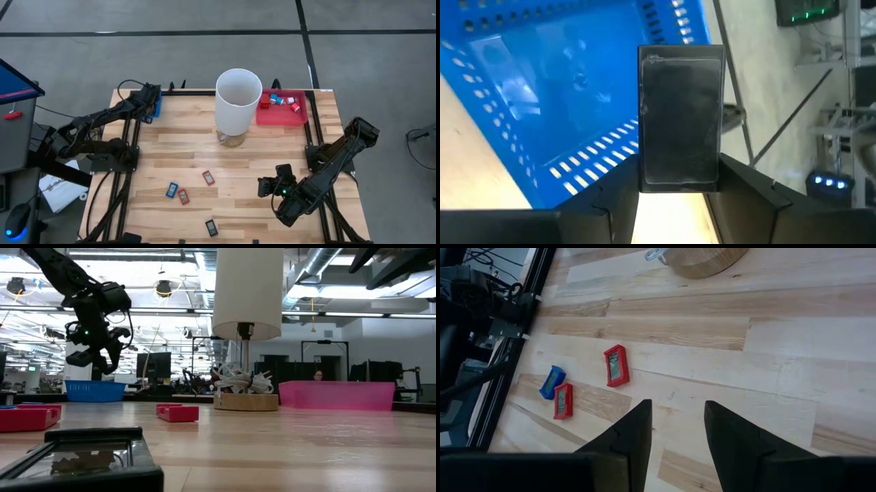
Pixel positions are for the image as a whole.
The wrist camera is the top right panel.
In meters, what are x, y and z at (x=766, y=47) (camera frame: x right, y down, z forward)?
(0.983, -0.683, 2.036)

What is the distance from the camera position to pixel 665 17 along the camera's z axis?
0.617 feet

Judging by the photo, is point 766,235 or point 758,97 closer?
point 766,235

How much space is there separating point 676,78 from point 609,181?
4.6 cm

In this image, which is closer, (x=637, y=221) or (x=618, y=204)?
(x=618, y=204)

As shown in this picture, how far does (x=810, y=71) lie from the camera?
2.755 m

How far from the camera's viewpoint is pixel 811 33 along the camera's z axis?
254.3 centimetres

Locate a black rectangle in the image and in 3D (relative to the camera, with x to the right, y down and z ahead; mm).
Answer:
[680, 122], at (9, 0, 93)

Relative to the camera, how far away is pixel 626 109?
19.6cm

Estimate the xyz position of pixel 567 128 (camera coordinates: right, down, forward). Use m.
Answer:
(-0.066, 0.005, 0.165)

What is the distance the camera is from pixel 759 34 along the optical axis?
1.941 meters

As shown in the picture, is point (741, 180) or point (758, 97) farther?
point (758, 97)

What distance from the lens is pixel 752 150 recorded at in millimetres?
2051

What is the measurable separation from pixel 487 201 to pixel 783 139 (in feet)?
9.087

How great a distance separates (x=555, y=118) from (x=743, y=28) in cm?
193.5

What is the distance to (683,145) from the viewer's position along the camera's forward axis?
0.095m

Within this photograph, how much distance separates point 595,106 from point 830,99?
13.093 feet

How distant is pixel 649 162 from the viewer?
96mm
